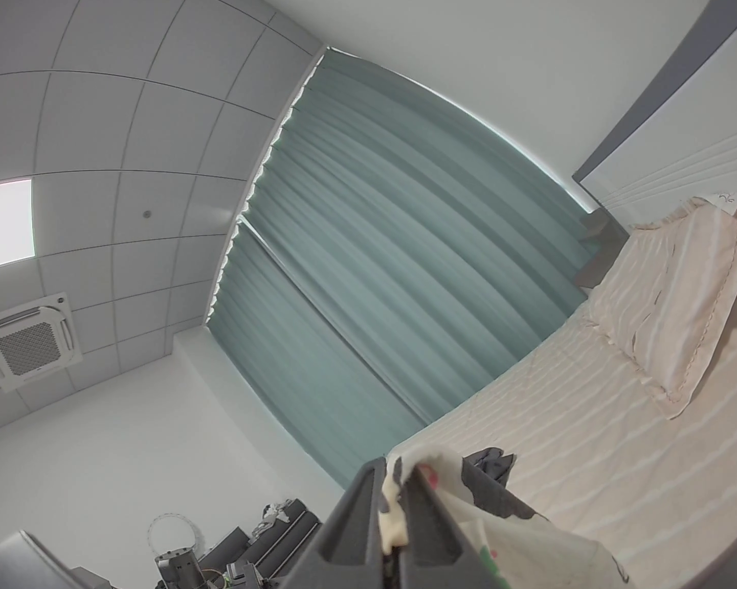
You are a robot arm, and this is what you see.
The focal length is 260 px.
Relative to the camera, the point at (336, 437) sits at a depth of 2.4 metres.
The point at (288, 502) is at a depth of 2.2 metres.
From the viewpoint of this photo, the point at (214, 487) is 2.1 metres away.
Looking at the point at (275, 361) and the point at (278, 226), the camera sits closer to the point at (278, 226).
The distance from the camera to the point at (260, 251) comes out to 2.4 metres.
The point at (275, 361) and the point at (154, 441) are 1.6 metres apart.
